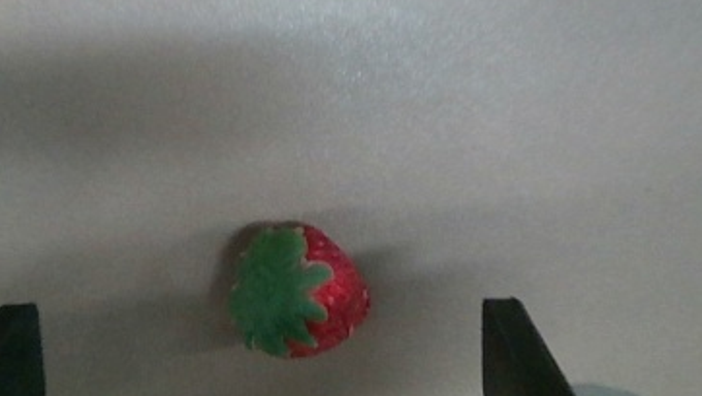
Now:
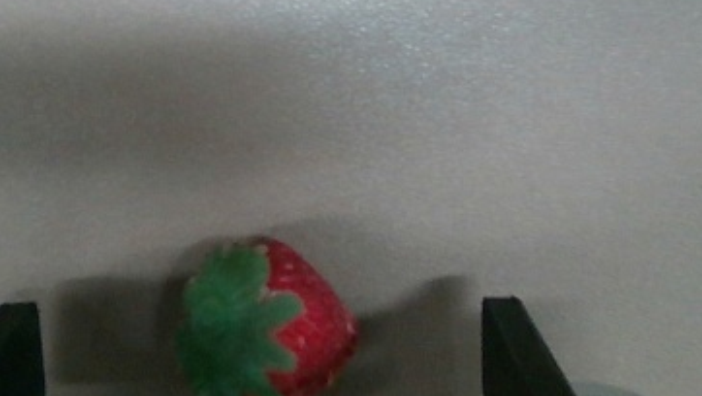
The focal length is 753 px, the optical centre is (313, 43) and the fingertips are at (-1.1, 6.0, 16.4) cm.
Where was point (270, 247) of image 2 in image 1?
[305, 229]
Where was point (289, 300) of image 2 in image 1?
[321, 269]
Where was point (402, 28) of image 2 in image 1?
[398, 40]
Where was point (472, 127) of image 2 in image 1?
[470, 125]
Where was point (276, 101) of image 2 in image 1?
[286, 106]
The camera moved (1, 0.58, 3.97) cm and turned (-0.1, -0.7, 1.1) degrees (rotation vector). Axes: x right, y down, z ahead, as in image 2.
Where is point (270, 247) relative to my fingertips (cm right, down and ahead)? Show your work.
In image 1: (305, 229)
Lens distortion: small
Corrected for the turn = (305, 229) rotated by (0.1, 0.7, -1.1) degrees = (318, 228)
Shift in x = 318 − 270 = 48 px
Pixels from centre = 318 − 313 = 5 px
Depth = (focal length × move right − pixels from centre × move ahead) / shift = (753 × 1 − 5 × 3.97) / 48 = (753 − 19.85) / 48 = 733.15 / 48 = 15.3 cm
Right of the camera = (x − centre x) × depth / focal length = (270 − 313) × 15.3 / 753 = -0.9 cm
Down from the camera = (y − centre y) × depth / focal length = (247 − 43) × 15.3 / 753 = 4.1 cm
Offset = (right, down, depth) − fingertips = (-0.9, 4.1, 15.3) − (-1.1, 6.0, 16.4) = (0.2, -1.9, -1.1) cm
Between the fingers? no
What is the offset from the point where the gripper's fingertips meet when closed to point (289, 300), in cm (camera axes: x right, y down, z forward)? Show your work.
In image 1: (321, 269)
Lens distortion: small
Corrected for the turn = (321, 269) rotated by (0.1, 0.7, -1.1) degrees = (335, 267)
Shift in x = 335 − 289 = 46 px
Pixels from centre = 335 − 313 = 22 px
Depth = (focal length × move right − pixels from centre × move ahead) / shift = (753 × 1 − 22 × 3.97) / 46 = (753 − 87.34) / 46 = 665.66 / 46 = 14.5 cm
Right of the camera = (x − centre x) × depth / focal length = (289 − 313) × 14.5 / 753 = -0.5 cm
Down from the camera = (y − centre y) × depth / focal length = (300 − 43) × 14.5 / 753 = 4.9 cm
Offset = (right, down, depth) − fingertips = (-0.5, 4.9, 14.5) − (-1.1, 6.0, 16.4) = (0.6, -1.1, -1.9) cm
Between the fingers? maybe
